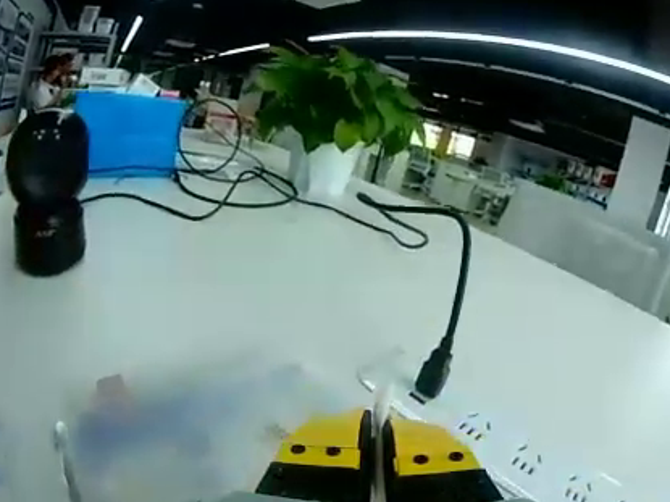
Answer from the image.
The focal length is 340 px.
potted plant position in the image	(335, 110)
white power strip in view	true
depth of the point at (603, 428) (cm)	18.1
white worktop position in the image	(260, 304)
